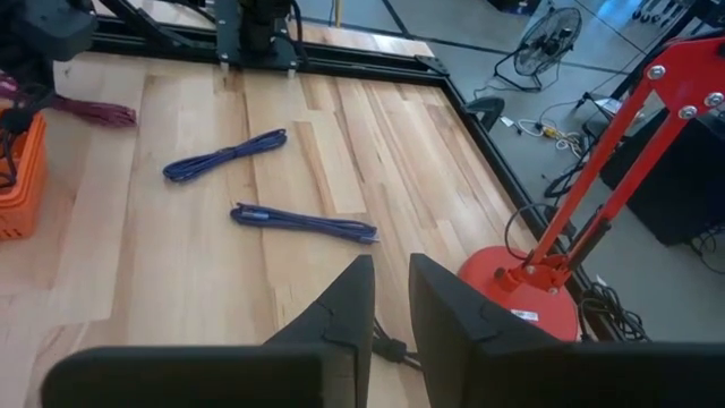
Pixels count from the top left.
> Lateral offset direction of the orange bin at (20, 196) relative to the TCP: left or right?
left
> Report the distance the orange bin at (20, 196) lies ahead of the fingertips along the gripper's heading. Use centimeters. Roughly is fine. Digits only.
18
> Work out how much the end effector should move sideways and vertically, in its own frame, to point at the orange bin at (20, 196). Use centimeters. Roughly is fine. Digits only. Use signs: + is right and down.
-29, 4
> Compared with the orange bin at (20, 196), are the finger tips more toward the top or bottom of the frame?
bottom
